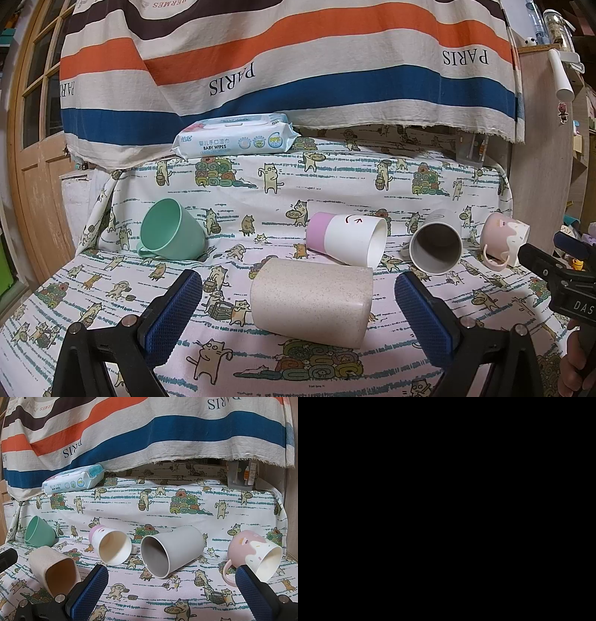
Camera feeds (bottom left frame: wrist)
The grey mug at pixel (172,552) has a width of three inches.
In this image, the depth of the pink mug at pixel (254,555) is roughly nine inches.
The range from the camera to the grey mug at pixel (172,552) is ten inches.
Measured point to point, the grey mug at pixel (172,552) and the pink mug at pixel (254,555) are six inches apart.
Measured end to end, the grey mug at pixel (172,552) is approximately five inches.
